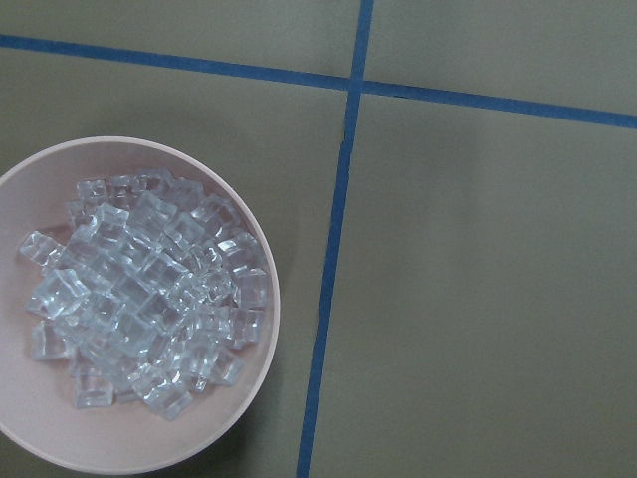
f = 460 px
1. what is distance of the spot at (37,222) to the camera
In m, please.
about 0.317 metres
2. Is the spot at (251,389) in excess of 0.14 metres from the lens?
yes
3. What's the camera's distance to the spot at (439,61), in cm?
about 36.4 centimetres
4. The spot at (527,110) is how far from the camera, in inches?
about 14.3 inches
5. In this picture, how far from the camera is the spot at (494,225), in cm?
about 36.5 centimetres
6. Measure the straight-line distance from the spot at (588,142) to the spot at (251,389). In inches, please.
about 12.4 inches
